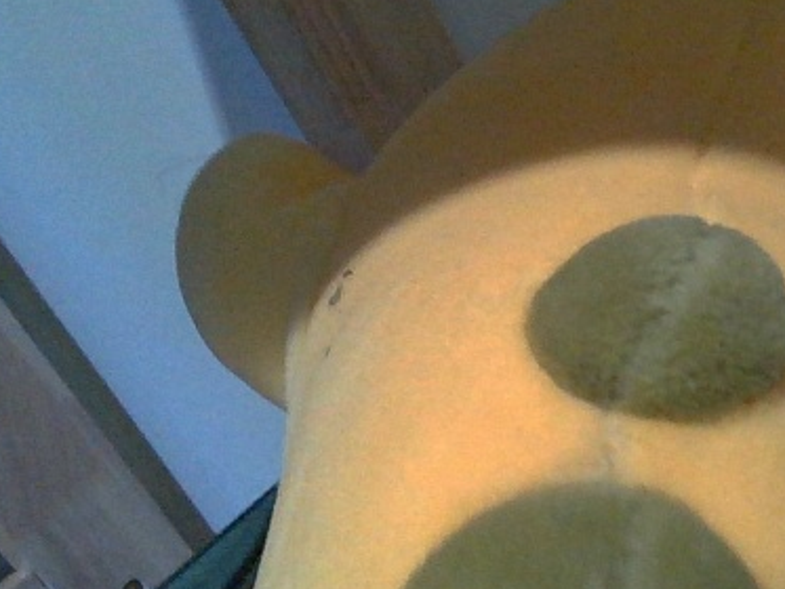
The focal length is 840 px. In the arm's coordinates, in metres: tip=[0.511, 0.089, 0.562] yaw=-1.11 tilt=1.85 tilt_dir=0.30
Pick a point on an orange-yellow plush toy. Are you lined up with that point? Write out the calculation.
Orange-yellow plush toy: pixel (676, 337)
Going straight down, the gripper lands at: (572, 510)
Offset right in the picture: about 0.018 m
Offset up in the picture: about -0.032 m, ignoring height (the point only appears above the landing spot because of the viewpoint)
Picture right, in the arm's axes = (cos(yaw), sin(yaw)) = (cos(-1.11), sin(-1.11)) = (0.445, -0.896)
Picture up, in the arm's axes = (-sin(yaw), cos(yaw)) = (0.896, 0.445)
Move = offset right * picture right + offset up * picture up = 0.018 * (0.445, -0.896) + (-0.032) * (0.896, 0.445) = (-0.021, -0.030) m
Goal = tip + move = (0.511, 0.089) + (-0.021, -0.030) = (0.490, 0.059) m
Distance to move = sqrt((-0.021)^2 + (-0.030)^2) = 0.037 m
Lined up (within 0.02 m)? 0.037 >= 0.02, so no
